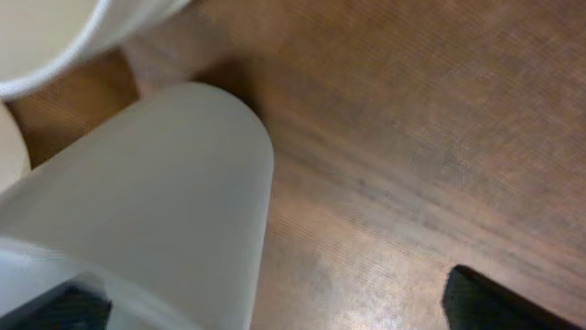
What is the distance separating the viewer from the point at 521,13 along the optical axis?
0.128 metres

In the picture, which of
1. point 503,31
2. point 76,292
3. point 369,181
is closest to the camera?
point 76,292

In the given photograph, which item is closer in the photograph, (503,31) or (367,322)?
(503,31)

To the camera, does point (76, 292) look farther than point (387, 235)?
No

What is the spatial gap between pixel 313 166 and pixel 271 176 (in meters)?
0.019

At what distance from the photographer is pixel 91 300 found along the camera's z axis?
0.086 m

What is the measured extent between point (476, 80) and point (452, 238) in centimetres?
6.9

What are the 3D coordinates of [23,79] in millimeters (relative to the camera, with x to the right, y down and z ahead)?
(-48, -15, 62)

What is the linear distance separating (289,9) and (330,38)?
0.061 ft

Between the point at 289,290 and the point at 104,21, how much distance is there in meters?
0.153

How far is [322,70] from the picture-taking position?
0.140 metres

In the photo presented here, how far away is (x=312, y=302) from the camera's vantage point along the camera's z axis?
7.27 inches

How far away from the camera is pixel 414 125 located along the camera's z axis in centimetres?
14.6

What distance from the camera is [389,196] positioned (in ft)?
0.520

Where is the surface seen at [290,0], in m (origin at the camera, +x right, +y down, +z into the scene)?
(-0.001, -0.060, 0.131)

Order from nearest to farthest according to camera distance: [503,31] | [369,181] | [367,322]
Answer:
[503,31], [369,181], [367,322]

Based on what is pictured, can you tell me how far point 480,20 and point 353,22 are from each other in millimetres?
45

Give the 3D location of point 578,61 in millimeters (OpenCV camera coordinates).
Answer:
(103, -37, 132)

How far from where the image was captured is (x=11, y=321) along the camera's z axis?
6.5 centimetres

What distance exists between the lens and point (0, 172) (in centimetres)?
14.0

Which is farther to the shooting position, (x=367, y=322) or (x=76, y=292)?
(x=367, y=322)

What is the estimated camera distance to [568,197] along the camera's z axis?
0.500 ft

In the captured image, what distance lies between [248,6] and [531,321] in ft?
0.410
